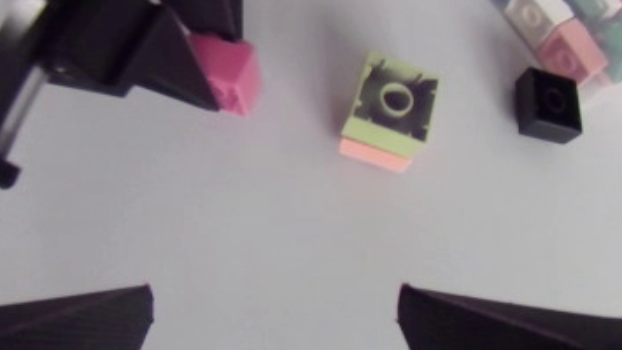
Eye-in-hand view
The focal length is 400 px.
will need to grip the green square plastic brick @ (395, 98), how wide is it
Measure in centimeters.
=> 3.0 cm
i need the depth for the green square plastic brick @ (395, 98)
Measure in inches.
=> 5.9 in
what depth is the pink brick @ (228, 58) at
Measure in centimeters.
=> 16.0 cm
